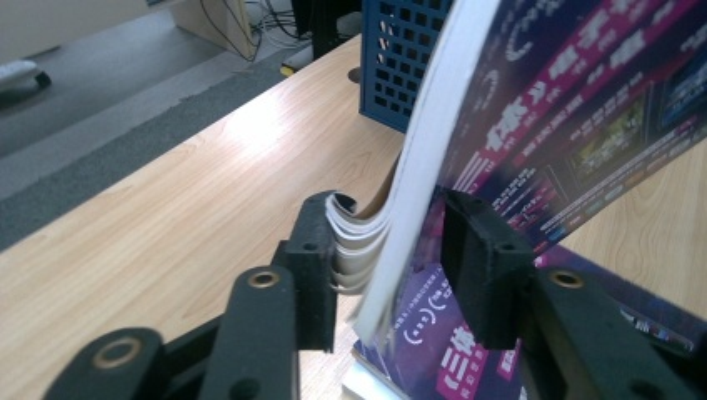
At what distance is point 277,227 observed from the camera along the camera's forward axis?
351 millimetres

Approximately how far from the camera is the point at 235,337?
0.056 metres

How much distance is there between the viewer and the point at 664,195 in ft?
1.276

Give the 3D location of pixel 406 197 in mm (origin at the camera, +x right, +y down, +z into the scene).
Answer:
(14, -1, 99)

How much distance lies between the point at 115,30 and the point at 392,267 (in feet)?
7.540

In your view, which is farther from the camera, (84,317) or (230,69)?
(230,69)

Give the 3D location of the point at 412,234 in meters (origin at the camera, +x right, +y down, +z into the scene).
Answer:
(0.016, 0.010, 0.102)

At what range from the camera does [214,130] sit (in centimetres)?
44.4

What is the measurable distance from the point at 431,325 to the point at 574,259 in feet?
0.466

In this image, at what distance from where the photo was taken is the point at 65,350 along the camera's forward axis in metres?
0.272

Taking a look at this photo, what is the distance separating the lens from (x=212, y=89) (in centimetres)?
153.0

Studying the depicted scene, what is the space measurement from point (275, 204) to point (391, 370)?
7.85 inches

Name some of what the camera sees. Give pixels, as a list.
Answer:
- bent pages (541, 107)

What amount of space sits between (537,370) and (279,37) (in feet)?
6.604

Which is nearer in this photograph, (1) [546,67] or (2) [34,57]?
(1) [546,67]

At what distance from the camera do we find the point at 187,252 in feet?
1.084

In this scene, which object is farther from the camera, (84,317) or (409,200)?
(84,317)

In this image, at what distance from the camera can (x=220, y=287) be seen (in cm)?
30.8
